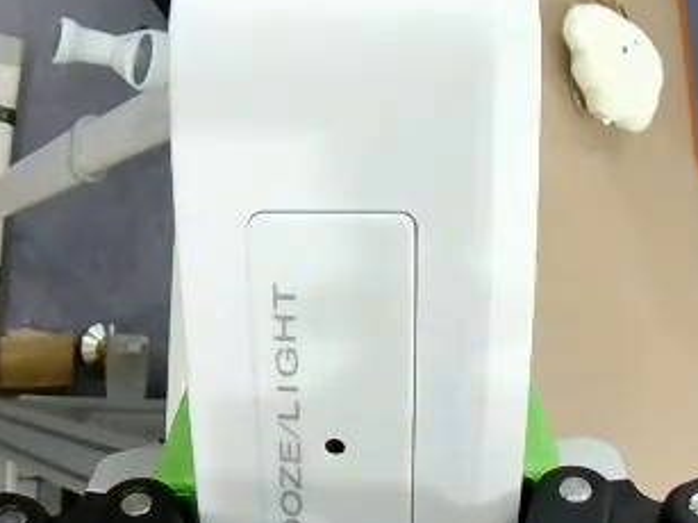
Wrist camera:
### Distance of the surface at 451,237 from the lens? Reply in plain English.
The surface at 451,237 lies at roughly 9.7cm from the camera.

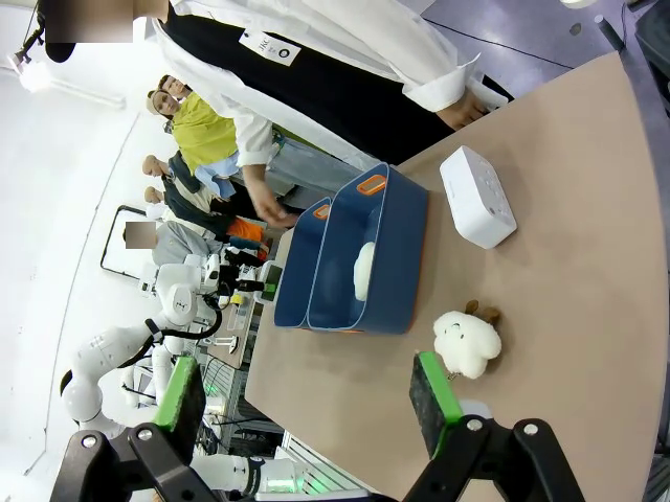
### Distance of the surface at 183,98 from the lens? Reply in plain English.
The surface at 183,98 lies at roughly 224.7cm from the camera.

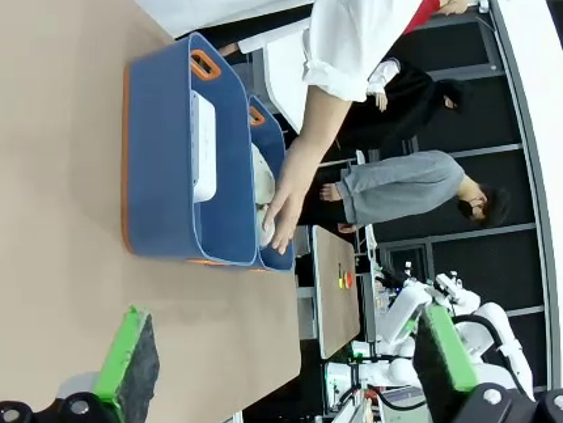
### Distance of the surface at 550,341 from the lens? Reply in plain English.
The surface at 550,341 lies at roughly 422.7cm from the camera.

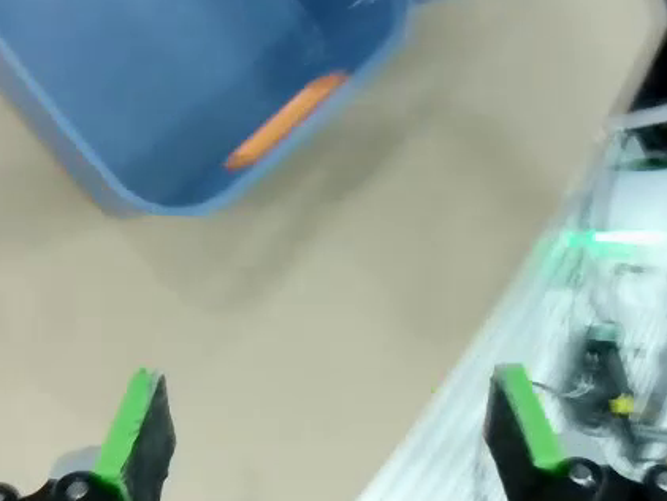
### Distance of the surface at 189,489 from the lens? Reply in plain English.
The surface at 189,489 lies at roughly 32.1cm from the camera.

